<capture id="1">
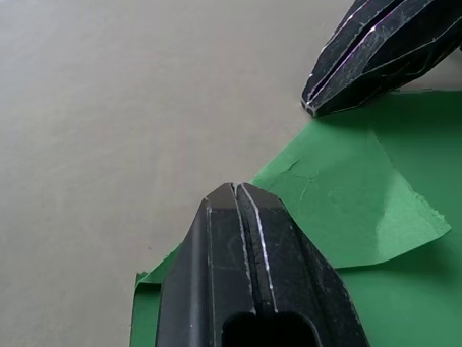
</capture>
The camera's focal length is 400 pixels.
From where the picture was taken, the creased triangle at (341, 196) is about 4.3 in away.
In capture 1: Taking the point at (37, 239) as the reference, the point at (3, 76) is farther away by 1.3 in.
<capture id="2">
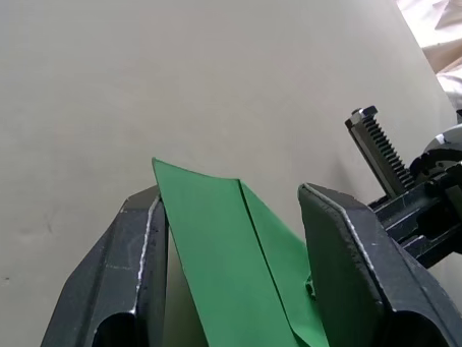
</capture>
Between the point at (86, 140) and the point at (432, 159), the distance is 6.2 in.
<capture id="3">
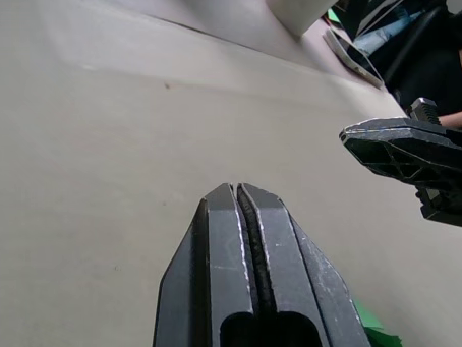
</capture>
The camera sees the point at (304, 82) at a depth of 15.5 in.
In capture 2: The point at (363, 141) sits 8.0 in from the camera.
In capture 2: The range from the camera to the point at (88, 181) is 4.4 in.
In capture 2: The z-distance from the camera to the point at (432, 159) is 7.6 in.
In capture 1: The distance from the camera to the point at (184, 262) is 2.7 in.
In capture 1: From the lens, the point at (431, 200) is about 4.2 in away.
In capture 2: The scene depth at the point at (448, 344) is 2.2 in.
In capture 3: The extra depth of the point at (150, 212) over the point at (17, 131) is 1.0 in.
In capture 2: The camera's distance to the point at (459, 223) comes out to 6.9 in.
